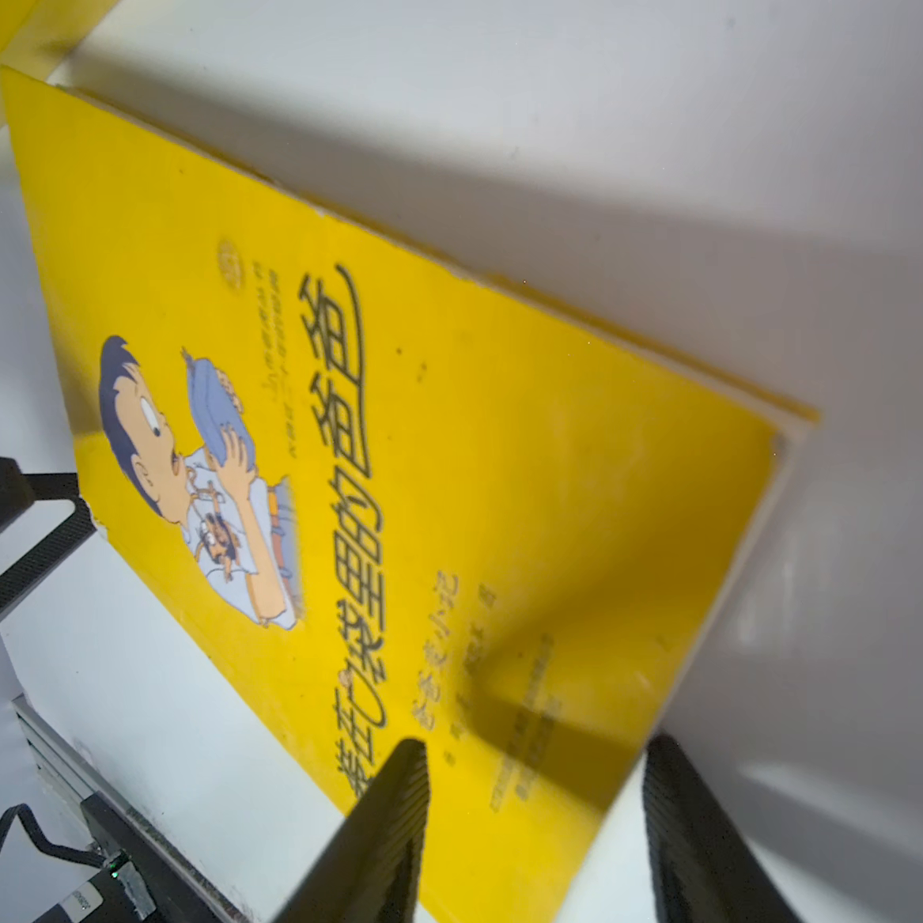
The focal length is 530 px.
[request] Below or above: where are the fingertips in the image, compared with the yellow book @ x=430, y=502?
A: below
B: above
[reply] A
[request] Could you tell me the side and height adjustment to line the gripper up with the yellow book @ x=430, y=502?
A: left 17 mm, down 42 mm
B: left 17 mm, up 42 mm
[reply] B
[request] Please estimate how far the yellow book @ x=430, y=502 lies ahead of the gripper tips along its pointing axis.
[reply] 17 mm
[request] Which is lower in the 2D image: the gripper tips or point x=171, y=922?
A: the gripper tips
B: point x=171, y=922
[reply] B
